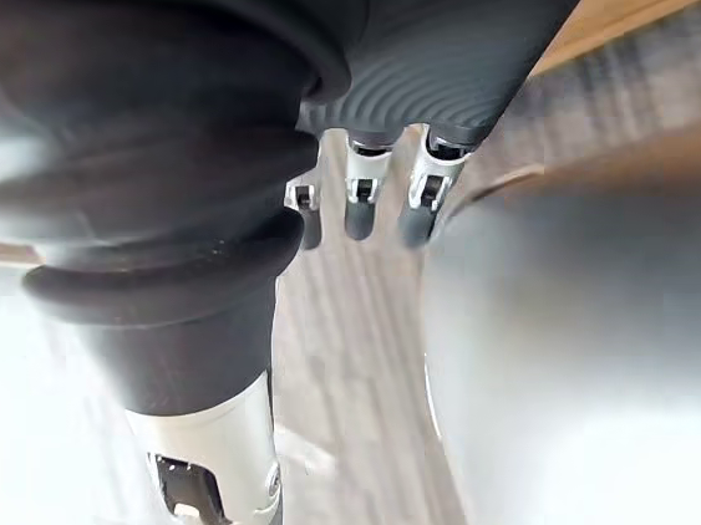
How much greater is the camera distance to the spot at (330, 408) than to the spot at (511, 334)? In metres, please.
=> 0.657 m.
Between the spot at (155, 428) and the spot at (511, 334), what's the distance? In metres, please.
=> 0.069 m.
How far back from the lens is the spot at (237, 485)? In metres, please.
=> 0.076 m.
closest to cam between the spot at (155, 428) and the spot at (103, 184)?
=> The spot at (103, 184).
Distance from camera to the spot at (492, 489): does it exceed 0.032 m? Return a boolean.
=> True
